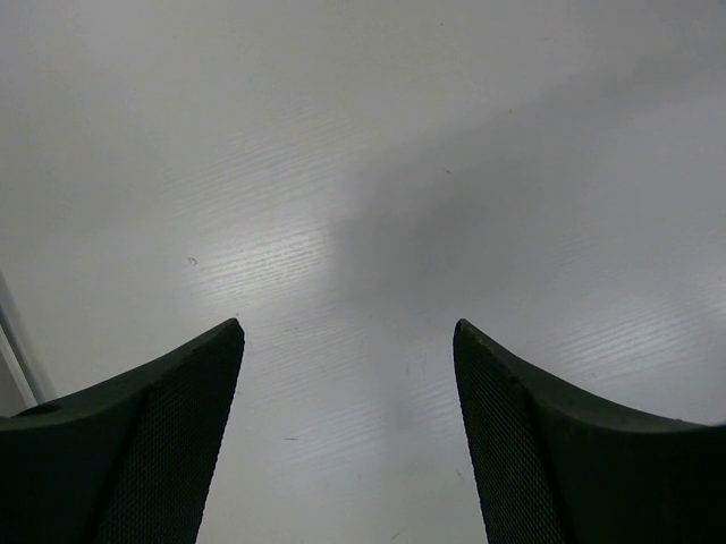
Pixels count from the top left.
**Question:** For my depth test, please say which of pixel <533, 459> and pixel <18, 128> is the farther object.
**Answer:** pixel <18, 128>

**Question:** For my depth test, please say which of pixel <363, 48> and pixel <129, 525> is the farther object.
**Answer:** pixel <363, 48>

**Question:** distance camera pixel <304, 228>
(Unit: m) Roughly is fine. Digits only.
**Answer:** 0.36

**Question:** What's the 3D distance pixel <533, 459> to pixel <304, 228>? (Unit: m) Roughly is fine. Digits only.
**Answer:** 0.30

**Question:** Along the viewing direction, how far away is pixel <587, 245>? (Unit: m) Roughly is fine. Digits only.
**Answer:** 0.35

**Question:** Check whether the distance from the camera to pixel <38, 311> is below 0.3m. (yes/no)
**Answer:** no

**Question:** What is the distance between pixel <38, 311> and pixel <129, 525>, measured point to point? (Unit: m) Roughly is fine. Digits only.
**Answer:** 0.37

